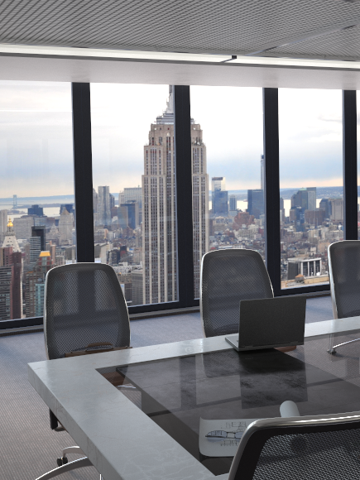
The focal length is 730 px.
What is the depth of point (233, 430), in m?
2.647
